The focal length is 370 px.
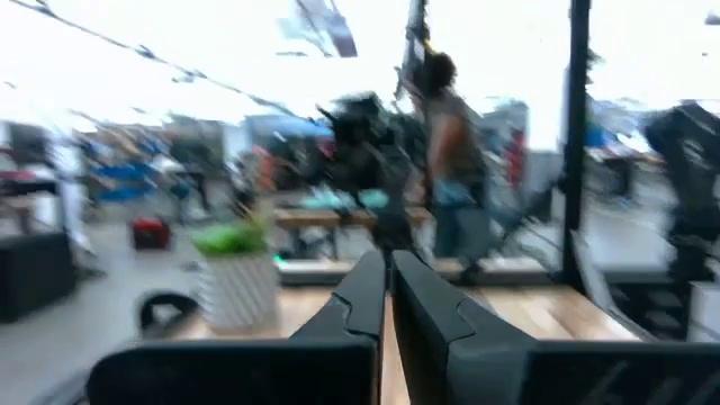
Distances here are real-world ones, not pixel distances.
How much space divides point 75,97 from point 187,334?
5113 mm

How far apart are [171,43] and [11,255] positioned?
308.5cm

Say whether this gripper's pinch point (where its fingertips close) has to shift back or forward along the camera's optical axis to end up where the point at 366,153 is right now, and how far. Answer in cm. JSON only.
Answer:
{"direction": "forward", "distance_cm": 41.5}

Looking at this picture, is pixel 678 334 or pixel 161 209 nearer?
pixel 678 334

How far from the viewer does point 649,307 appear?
28.94 inches

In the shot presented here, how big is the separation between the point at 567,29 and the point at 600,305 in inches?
20.18

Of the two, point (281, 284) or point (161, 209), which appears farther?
point (161, 209)

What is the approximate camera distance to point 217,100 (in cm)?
484.3

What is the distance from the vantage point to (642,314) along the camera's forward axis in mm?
736

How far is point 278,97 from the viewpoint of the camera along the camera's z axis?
482.7 cm

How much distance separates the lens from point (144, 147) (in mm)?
4880

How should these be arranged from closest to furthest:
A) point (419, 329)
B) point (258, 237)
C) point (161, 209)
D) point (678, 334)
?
point (419, 329) < point (258, 237) < point (678, 334) < point (161, 209)

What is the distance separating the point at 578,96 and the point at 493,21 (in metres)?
3.867

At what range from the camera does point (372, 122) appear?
542mm

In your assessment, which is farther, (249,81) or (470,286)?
(249,81)

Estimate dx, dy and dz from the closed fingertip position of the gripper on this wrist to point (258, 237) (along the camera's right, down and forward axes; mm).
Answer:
(-194, 40, 533)

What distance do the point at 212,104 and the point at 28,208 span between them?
2.308m

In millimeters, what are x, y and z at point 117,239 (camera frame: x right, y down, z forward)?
(-3386, 477, 4984)

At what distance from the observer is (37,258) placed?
2.876 m

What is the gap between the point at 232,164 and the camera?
5152mm

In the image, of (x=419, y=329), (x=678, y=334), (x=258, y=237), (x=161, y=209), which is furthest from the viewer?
(x=161, y=209)

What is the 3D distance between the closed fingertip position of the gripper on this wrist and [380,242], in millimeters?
676

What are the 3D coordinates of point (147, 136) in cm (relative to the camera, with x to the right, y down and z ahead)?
(-289.1, -91.3, 486.5)

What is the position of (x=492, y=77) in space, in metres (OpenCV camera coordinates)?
(1.465, -1.442, 4.101)

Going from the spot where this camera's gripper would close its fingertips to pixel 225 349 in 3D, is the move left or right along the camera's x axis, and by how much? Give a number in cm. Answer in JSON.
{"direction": "left", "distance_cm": 2.4}

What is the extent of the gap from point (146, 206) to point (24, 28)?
7.641 feet

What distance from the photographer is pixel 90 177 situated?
423.8 cm
